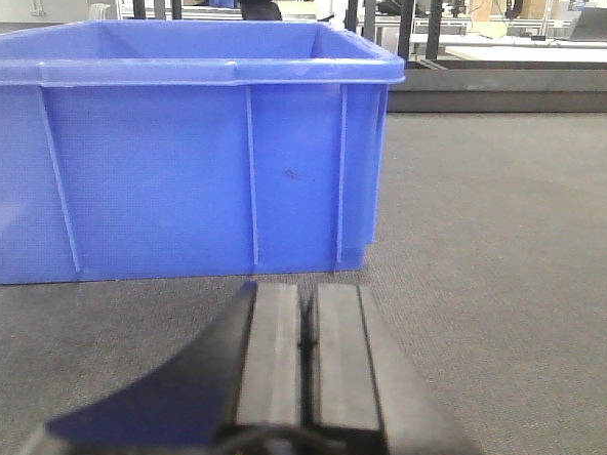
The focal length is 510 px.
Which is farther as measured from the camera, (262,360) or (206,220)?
(206,220)

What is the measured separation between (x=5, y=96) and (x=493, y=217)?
1.485 feet

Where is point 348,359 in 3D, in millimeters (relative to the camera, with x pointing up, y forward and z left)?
(-22, 86, -7)

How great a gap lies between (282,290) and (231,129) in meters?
0.26

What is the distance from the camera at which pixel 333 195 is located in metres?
0.38

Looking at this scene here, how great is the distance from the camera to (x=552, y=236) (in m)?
0.50

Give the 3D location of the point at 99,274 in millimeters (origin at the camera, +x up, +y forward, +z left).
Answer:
(-36, 392, 157)

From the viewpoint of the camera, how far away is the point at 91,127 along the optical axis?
1.094 feet

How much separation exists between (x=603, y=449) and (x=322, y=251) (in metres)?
0.22

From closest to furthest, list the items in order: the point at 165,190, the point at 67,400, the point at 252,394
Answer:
the point at 252,394 → the point at 67,400 → the point at 165,190

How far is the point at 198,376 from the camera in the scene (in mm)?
78

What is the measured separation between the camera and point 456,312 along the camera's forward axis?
1.236ft

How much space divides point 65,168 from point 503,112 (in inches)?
37.23

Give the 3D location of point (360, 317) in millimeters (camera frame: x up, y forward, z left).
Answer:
(-17, 99, -11)

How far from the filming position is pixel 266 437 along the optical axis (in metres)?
0.07

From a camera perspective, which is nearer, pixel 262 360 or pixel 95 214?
pixel 262 360

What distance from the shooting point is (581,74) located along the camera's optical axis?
1.04 metres

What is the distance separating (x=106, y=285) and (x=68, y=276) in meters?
0.03

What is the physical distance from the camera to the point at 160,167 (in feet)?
1.16

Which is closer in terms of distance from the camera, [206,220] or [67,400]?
[67,400]

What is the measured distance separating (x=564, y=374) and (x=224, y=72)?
0.917 feet

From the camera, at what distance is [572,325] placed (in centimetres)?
36.3

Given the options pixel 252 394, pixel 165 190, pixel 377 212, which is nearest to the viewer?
pixel 252 394
